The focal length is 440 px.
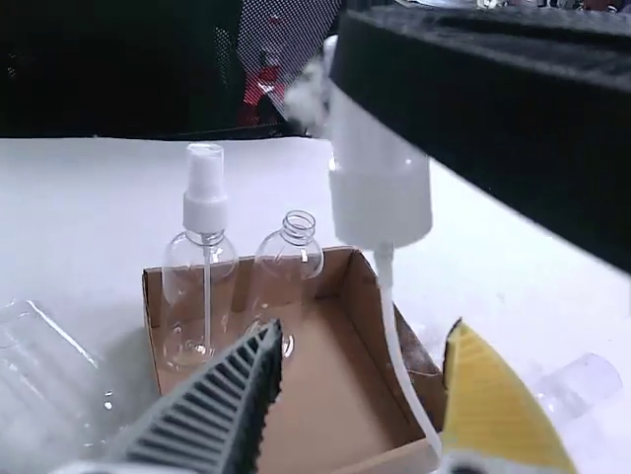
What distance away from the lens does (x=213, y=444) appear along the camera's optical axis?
3.27 inches

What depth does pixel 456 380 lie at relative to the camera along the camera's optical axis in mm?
104

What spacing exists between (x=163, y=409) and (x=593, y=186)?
8.3 centimetres

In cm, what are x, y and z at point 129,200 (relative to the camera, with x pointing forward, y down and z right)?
(51.4, -4.4, -21.6)

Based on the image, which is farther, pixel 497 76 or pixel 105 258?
pixel 105 258

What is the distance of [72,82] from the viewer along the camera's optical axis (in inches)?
26.09

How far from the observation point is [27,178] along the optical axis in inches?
20.20

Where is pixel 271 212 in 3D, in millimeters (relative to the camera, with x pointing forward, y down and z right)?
(535, -31, -54)

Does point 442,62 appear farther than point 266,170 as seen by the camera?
No

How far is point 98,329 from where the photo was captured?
0.373 meters

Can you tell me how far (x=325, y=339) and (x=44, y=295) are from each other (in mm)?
247

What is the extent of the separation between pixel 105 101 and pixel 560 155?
754 mm

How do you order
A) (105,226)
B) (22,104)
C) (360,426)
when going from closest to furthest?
(360,426)
(105,226)
(22,104)

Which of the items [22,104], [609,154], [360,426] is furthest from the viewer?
[22,104]

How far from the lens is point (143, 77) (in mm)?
689

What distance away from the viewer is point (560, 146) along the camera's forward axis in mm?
64

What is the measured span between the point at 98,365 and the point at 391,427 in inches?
9.08

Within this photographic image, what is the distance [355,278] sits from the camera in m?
0.393

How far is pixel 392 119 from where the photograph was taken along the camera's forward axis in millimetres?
83

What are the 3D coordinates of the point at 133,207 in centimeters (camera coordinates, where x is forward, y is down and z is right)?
(50.6, -3.5, -20.8)

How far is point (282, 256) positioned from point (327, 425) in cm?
13.0

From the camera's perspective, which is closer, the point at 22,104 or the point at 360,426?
the point at 360,426

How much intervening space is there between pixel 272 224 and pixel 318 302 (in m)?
0.137
